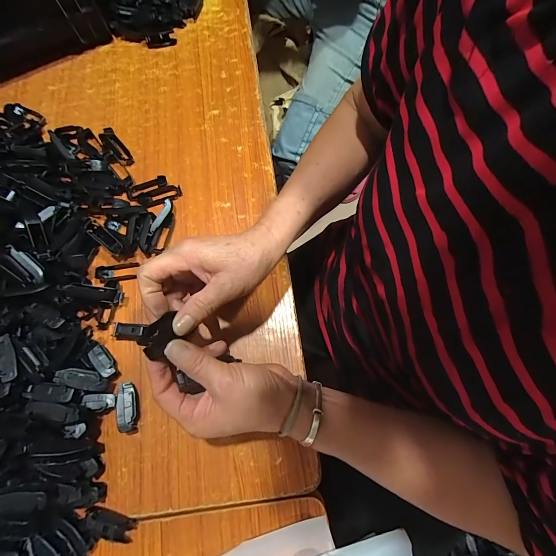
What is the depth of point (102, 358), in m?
0.327
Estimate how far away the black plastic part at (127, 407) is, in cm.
31.9
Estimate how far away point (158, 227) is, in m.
0.376
